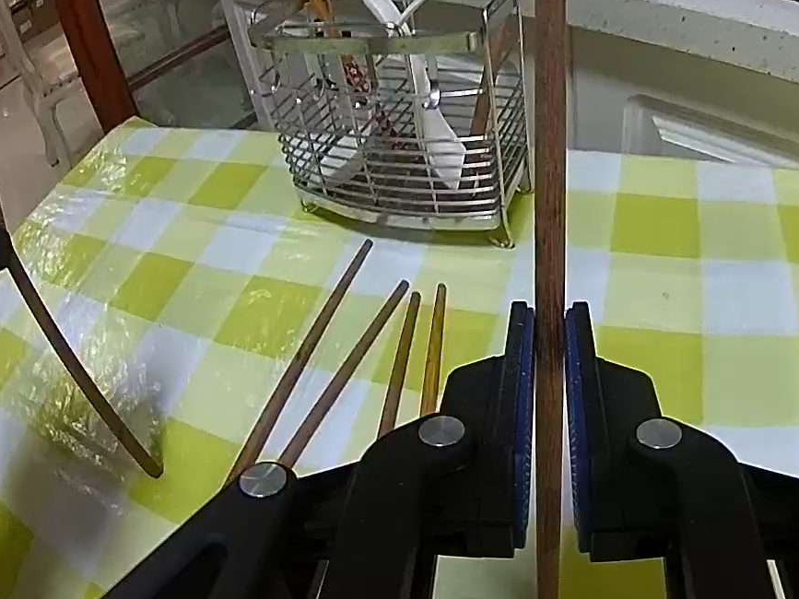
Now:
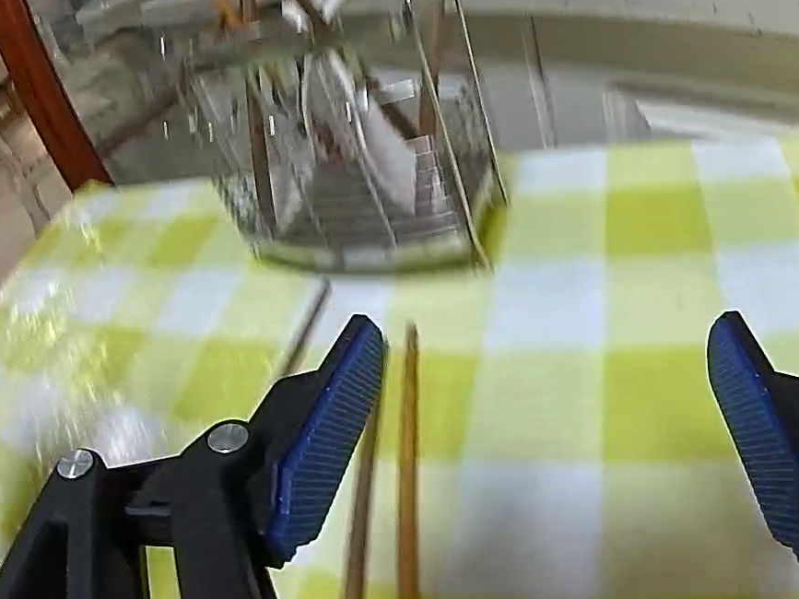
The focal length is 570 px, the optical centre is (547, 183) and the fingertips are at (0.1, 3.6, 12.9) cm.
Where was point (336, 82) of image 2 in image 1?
[405, 78]
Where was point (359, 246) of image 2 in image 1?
[403, 212]
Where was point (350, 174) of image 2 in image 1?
[402, 151]
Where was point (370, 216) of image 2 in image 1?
[418, 187]
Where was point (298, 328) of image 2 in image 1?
[339, 278]
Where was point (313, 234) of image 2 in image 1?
[365, 197]
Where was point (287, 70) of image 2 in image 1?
[363, 60]
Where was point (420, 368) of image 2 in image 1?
[446, 322]
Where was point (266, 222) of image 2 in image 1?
[320, 181]
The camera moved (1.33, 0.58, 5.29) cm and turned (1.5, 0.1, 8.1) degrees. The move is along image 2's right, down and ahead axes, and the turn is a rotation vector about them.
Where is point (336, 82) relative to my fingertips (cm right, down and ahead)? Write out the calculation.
Match in image 1: (405, 78)
Lens distortion: too large to triangulate
Depth by eye ≈ 22.1 cm
Right of the camera ≈ -8.7 cm
Down from the camera ≈ -4.2 cm
From the fingertips = (right, down, depth) - fingertips = (-8.7, -4.2, 22.1) - (0.1, 3.6, 12.9) = (-8.8, -7.8, 9.2) cm
If I closed now, would that point be between the fingertips? no
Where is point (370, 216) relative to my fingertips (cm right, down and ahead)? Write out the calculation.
Match in image 1: (418, 187)
Lens distortion: too large to triangulate
Depth by eye ≈ 27.1 cm
Right of the camera ≈ -8.7 cm
Down from the camera ≈ 1.6 cm
From the fingertips = (right, down, depth) - fingertips = (-8.7, 1.6, 27.1) - (0.1, 3.6, 12.9) = (-8.8, -2.0, 14.2) cm
If I closed now, would that point be between the fingertips? no
